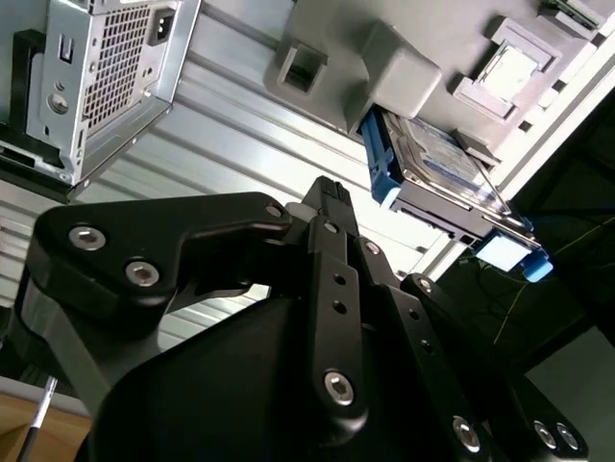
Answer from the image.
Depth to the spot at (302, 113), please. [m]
Close to 0.348 m.
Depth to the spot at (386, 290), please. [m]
Close to 0.102 m.
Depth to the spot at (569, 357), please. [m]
Close to 1.605 m.
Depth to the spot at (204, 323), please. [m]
Close to 0.509 m.
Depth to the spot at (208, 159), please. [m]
Close to 0.378 m.
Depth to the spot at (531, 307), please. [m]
Close to 1.576 m.
